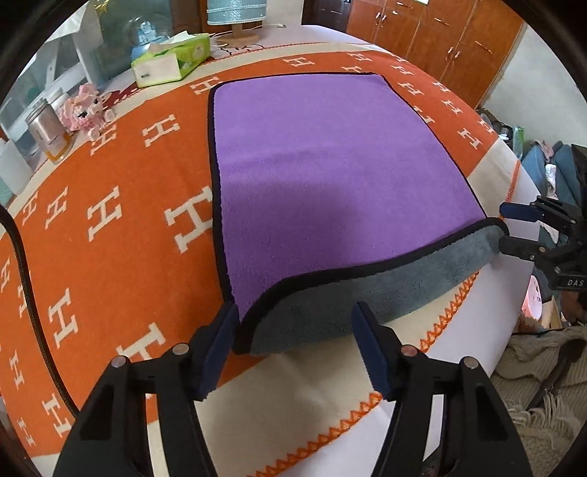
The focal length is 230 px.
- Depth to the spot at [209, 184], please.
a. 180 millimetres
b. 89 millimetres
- a.
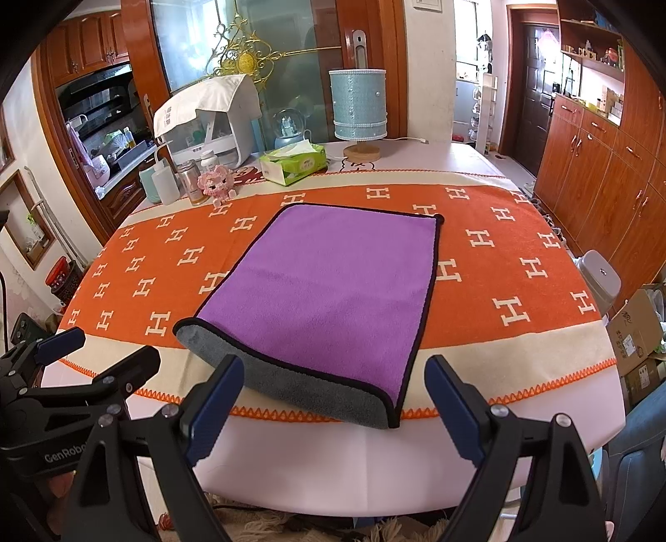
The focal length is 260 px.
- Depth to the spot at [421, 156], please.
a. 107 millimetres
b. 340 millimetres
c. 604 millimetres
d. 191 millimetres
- c.
